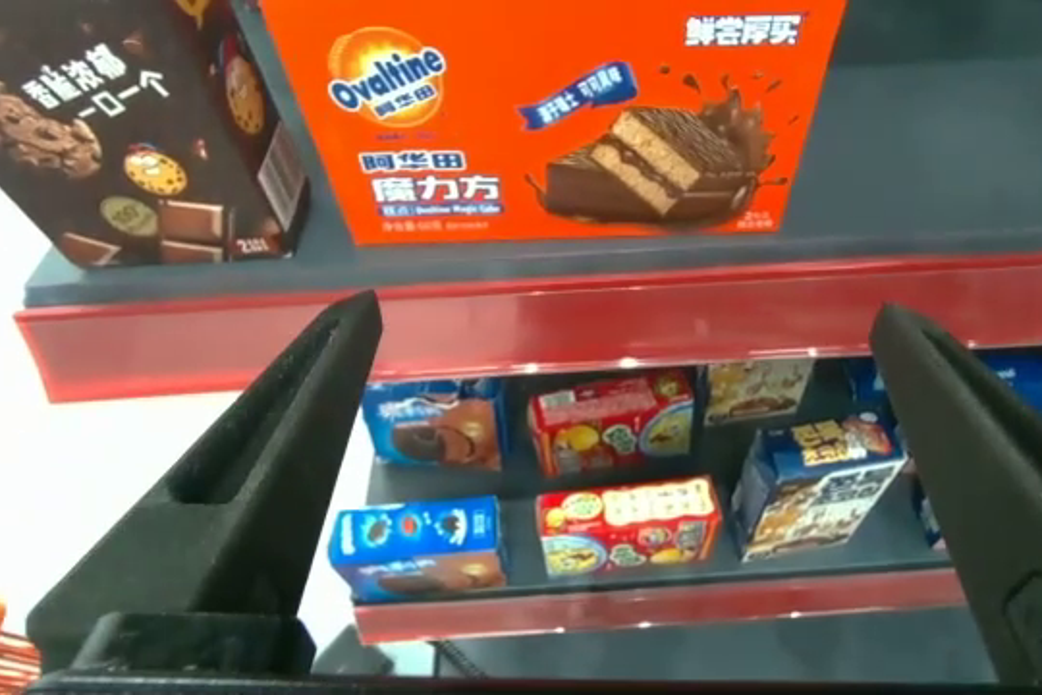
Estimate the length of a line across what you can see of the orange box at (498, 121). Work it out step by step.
Physical size ≈ 17.1 cm
Edge pixels: (307, 121), (811, 121)
Size in the image = 811 - 307 = 504 px
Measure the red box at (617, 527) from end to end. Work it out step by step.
Physical size ≈ 15.2 cm
Edge pixels: (541, 536), (721, 516)
Size in the image = sqrt((721 - 541)^2 + (536 - 516)^2) = 181 px
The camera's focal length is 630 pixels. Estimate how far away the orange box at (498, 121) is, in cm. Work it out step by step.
Distance from the camera = focal length * physical size / size in the image = 630 * 17.1 / 504 = 21.4 cm
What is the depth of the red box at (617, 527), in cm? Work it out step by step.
Distance from the camera = focal length * physical size / size in the image = 630 * 15.2 / 181 = 52.9 cm
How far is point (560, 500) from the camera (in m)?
0.54
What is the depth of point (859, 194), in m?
0.27
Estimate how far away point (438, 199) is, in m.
0.24
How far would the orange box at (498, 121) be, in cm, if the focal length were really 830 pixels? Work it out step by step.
Distance from the camera = focal length * physical size / size in the image = 830 * 17.1 / 504 = 28.2 cm
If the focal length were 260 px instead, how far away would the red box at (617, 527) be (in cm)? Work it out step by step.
Distance from the camera = focal length * physical size / size in the image = 260 * 15.2 / 181 = 21.8 cm
